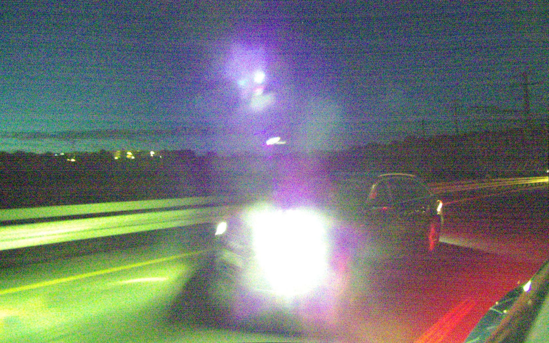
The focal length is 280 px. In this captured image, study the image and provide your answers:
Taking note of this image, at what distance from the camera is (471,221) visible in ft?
27.0

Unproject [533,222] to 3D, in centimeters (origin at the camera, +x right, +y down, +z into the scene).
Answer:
(745, 148, 805)

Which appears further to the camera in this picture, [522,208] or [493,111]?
[493,111]

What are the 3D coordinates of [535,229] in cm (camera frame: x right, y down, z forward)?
(660, 147, 708)

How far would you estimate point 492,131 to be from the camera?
6284cm

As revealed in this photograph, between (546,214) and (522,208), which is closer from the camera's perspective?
(546,214)

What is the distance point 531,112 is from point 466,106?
922 inches

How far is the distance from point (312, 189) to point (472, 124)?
7459 centimetres

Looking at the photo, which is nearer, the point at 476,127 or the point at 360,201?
the point at 360,201

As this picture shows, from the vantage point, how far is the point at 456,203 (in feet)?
40.7

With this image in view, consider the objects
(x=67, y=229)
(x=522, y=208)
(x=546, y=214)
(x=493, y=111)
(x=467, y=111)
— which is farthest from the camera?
(x=67, y=229)

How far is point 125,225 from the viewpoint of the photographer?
160 feet

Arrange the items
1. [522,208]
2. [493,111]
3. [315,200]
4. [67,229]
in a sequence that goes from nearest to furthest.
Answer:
[315,200] < [522,208] < [493,111] < [67,229]

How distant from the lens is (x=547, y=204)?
12.5m

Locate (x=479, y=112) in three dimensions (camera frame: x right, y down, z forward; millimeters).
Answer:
(44628, -11496, 60631)

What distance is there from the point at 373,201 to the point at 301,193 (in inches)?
48.5

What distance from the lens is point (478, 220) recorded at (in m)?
8.34

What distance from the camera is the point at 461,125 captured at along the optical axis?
6400 centimetres

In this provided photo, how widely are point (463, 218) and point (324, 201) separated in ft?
19.6

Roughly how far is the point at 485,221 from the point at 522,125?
82.2 meters

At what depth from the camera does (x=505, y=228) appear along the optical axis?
23.7 ft

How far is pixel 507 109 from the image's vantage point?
66.4 m

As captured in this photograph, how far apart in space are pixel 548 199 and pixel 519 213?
726cm
